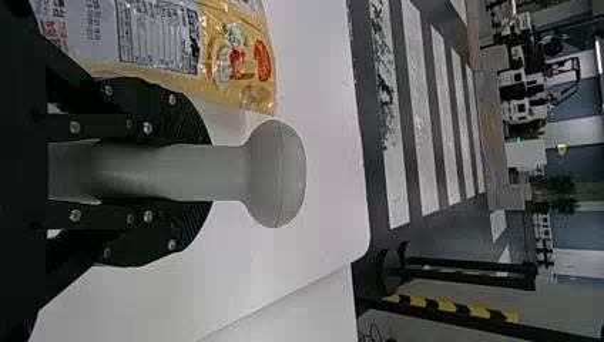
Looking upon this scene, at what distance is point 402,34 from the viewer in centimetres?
300.7

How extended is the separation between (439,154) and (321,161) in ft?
11.247

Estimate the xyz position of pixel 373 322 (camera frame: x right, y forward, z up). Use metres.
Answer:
(0.452, 2.077, -1.034)

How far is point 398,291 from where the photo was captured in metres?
2.313

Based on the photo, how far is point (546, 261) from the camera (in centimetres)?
1188.8

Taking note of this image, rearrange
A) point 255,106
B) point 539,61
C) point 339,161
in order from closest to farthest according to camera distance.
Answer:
point 255,106
point 339,161
point 539,61

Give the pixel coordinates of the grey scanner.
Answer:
(275, 174)

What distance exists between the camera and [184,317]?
30.5 centimetres

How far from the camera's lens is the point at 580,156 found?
37.879 feet

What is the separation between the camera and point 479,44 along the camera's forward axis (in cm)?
577.0

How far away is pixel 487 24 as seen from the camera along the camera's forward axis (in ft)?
22.582

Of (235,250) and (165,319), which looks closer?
(165,319)

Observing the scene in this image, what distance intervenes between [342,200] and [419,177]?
8.762ft

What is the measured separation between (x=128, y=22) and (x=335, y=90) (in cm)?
37.5

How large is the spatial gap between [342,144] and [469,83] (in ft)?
18.758

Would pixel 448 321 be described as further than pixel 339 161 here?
Yes

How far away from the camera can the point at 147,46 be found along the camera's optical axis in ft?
0.768

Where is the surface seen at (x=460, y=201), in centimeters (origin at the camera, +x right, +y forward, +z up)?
(207.6, 415.6, -43.2)
